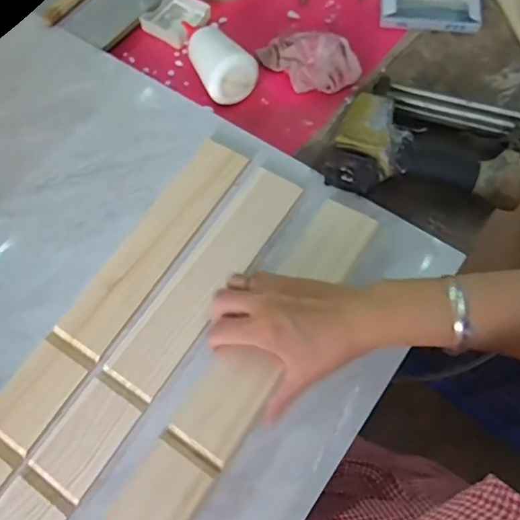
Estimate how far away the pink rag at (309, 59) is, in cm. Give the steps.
Edges: (257, 58), (358, 59)
Real size ≈ 12.8 cm
Apparent size = √((358 - 257)² + (59 - 58)²) = 101 px
Focal length ≈ 470 px
Distance = focal length × real size / apparent size = 470 × 12.8 / 101 = 59.6 cm
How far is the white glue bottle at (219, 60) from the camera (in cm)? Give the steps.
Edges: (202, 27), (243, 100)
Real size ≈ 10.7 cm
Apparent size = √((243 - 202)² + (100 - 27)²) = 84 px
Distance = focal length × real size / apparent size = 470 × 10.7 / 84 = 59.9 cm
